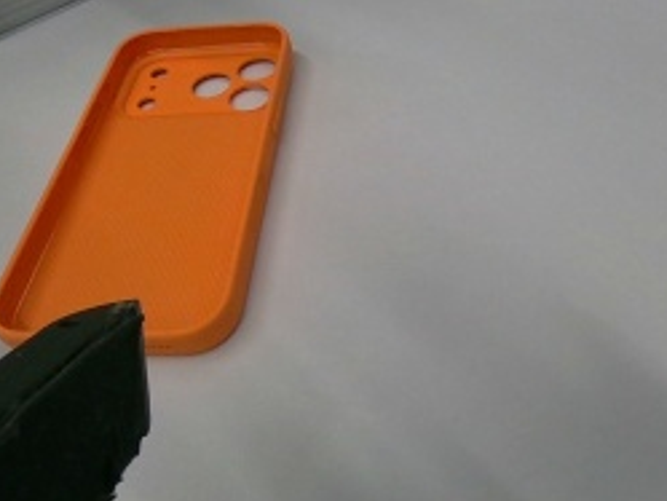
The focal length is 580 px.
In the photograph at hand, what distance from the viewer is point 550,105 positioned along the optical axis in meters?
0.217

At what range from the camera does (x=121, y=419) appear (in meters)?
0.079

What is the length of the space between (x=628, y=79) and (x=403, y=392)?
0.515ft

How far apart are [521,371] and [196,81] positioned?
0.596 feet

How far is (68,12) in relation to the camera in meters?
0.317

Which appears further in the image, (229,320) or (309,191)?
(309,191)

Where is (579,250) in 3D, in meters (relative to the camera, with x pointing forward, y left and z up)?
(0.173, -0.075, 0.000)

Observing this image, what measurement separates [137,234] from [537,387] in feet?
0.444

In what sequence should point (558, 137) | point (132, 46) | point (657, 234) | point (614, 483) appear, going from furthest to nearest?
point (132, 46) → point (558, 137) → point (657, 234) → point (614, 483)

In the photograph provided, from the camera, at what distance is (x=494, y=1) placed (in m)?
0.270

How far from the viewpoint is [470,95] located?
22.7 cm

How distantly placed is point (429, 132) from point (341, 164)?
3.6 cm

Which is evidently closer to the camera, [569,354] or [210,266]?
[569,354]

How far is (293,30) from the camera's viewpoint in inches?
10.83

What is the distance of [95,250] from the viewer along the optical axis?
19.8 cm

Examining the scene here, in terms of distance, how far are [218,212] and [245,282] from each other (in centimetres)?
3.2

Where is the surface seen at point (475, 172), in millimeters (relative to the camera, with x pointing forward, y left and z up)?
(200, -49, 27)

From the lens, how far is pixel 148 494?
0.145 metres

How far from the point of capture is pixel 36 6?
0.322 m

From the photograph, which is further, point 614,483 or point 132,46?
point 132,46

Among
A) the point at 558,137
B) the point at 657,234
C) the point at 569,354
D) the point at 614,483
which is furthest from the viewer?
the point at 558,137

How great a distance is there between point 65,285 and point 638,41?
23.7 cm

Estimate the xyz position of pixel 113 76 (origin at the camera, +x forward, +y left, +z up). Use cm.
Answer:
(25.3, 9.2, 7.3)
